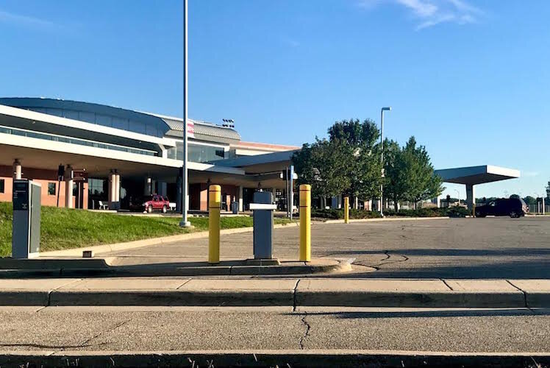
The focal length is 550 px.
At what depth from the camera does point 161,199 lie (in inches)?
1906

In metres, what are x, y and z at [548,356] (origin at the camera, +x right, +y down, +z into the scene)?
(2.69, 1.70, 5.41)

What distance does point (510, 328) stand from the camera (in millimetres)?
6691

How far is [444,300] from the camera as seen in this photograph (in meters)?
8.21

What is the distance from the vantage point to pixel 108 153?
4250 cm

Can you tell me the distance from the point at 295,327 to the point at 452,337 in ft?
6.19

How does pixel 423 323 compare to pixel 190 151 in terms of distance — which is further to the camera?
pixel 190 151

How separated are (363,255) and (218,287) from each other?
571 centimetres

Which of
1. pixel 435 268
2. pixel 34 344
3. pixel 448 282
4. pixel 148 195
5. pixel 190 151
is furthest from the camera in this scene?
pixel 190 151

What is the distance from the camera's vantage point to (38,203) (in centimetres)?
1191

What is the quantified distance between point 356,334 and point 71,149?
1447 inches

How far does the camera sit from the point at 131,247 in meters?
16.1

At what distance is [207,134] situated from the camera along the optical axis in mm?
74188

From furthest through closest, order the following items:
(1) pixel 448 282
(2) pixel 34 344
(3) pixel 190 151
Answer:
(3) pixel 190 151 → (1) pixel 448 282 → (2) pixel 34 344

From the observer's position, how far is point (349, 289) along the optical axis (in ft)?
28.0

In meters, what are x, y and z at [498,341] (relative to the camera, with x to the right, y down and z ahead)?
(2.49, 1.75, 6.13)

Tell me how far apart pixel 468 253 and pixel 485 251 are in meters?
0.84

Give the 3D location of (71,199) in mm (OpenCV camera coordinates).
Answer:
(-16421, 1217, 44375)

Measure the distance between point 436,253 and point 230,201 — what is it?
57479mm

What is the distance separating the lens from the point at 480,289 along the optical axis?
8.55 meters

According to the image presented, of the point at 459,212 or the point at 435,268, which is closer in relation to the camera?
the point at 435,268

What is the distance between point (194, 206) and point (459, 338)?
60508 millimetres
